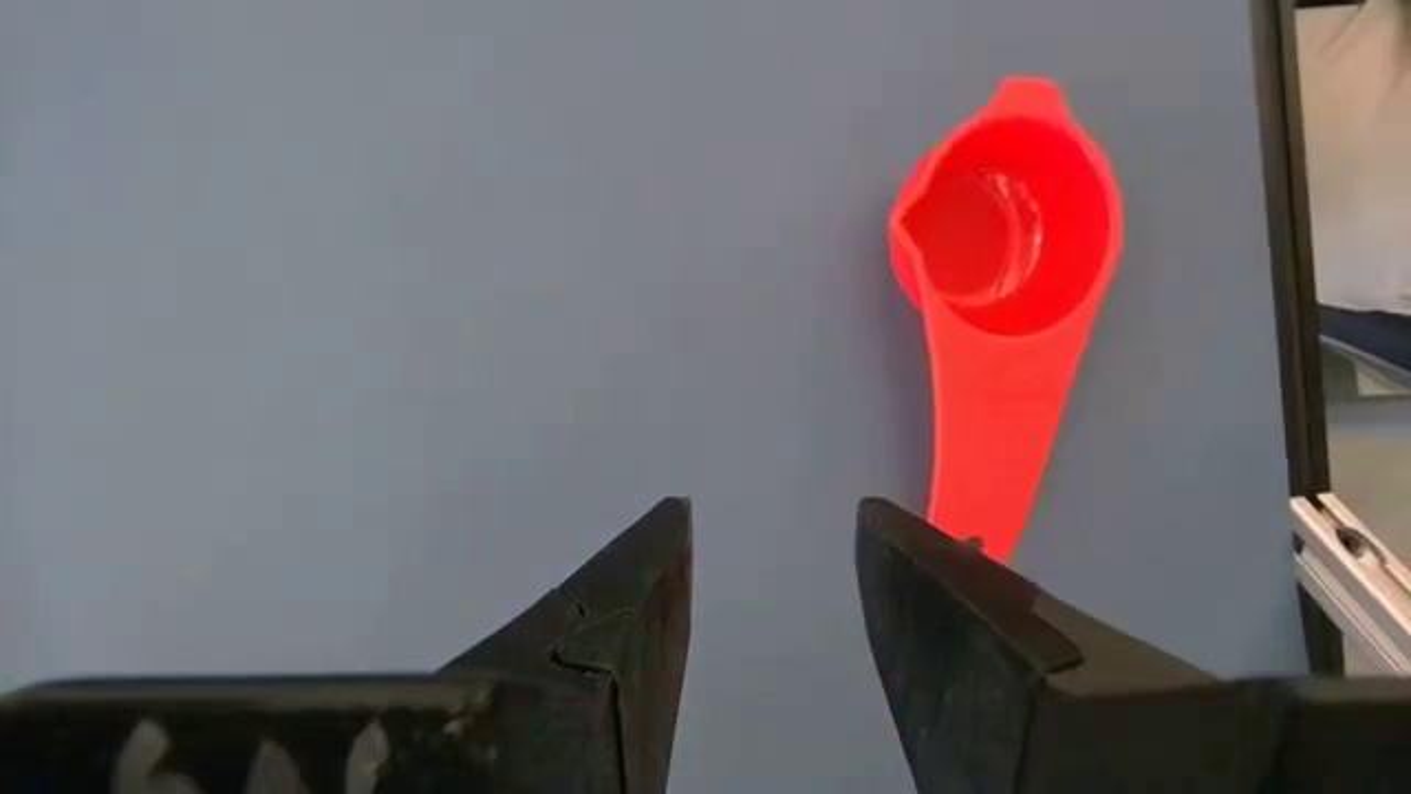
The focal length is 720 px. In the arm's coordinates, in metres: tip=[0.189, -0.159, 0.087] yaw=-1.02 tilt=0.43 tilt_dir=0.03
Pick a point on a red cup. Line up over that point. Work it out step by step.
Red cup: at (1004, 287)
Where the gripper would land: (685, 486)
Gap right in the image ≈ 0.081 m
Gap up in the image ≈ 0.051 m
Image right, in the arm's axes = (cos(yaw), sin(yaw)) = (cos(-1.02), sin(-1.02)) = (0.523, -0.852)
Image up, in the arm's axes = (-sin(yaw), cos(yaw)) = (0.852, 0.523)
Move = gap right × image right + gap up × image up = 0.081 × (0.523, -0.852) + 0.051 × (0.852, 0.523) = (0.086, -0.042) m
Target = tip + move = (0.189, -0.159) + (0.086, -0.042) = (0.275, -0.201) m
Distance to move = √(0.086² + (-0.042)²) = 0.096 m
Already lined up (within 0.02 m)? 0.096 ≥ 0.02, so no
